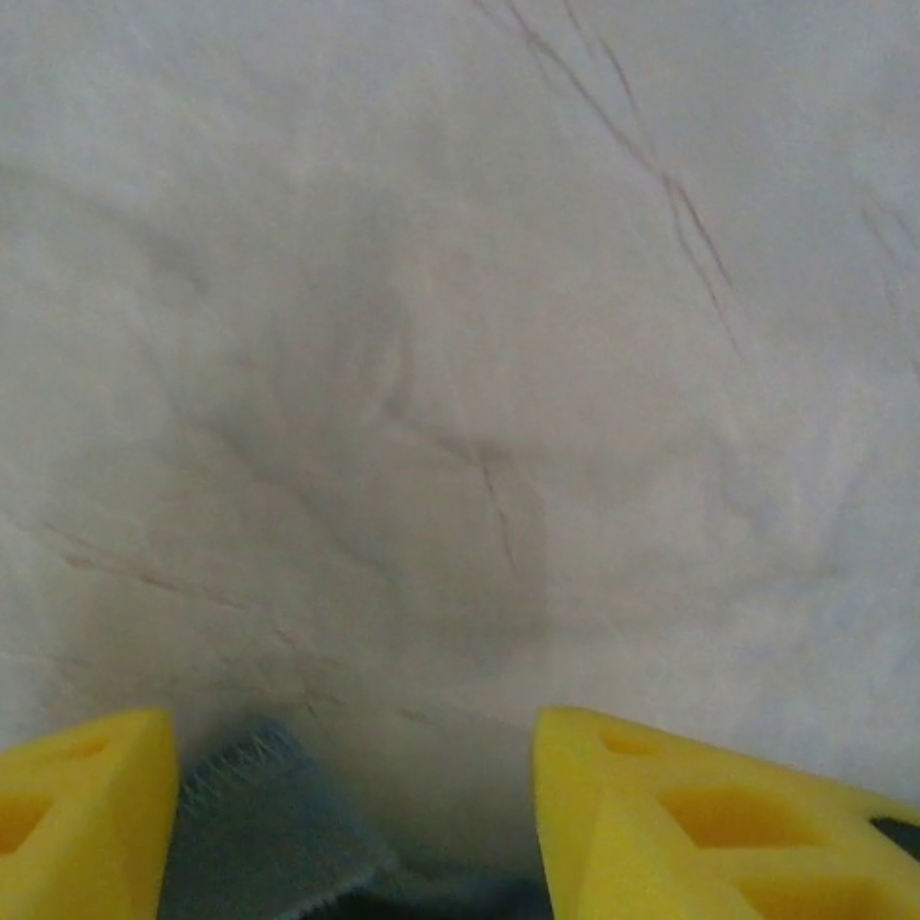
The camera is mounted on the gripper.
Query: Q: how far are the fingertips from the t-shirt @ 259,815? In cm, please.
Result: 2.1
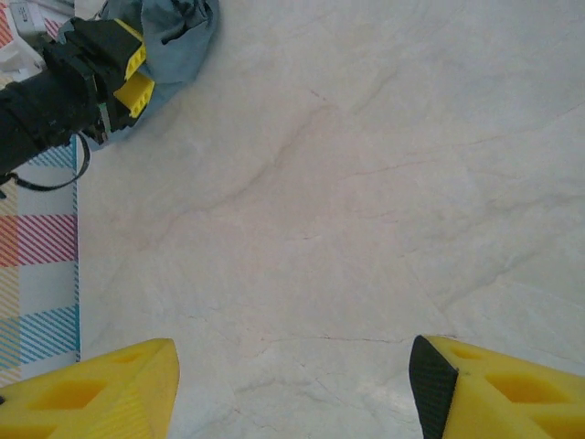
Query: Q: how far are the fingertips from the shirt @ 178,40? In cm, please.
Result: 34.0
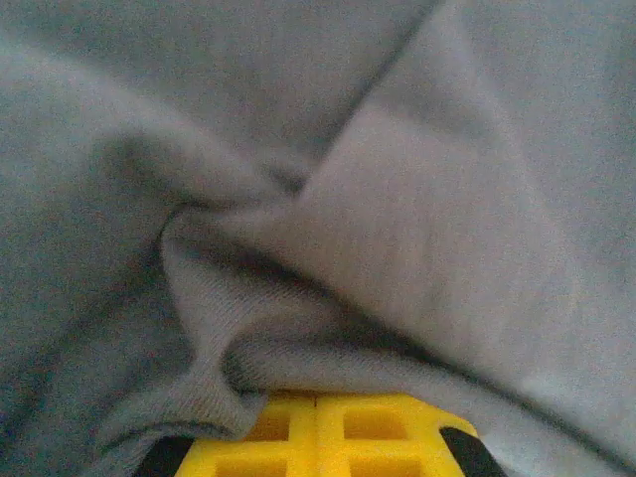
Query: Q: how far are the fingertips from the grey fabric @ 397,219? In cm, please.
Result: 4.3
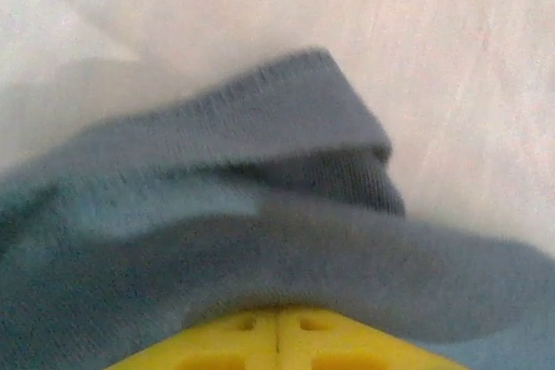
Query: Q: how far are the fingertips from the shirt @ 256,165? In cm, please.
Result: 3.0
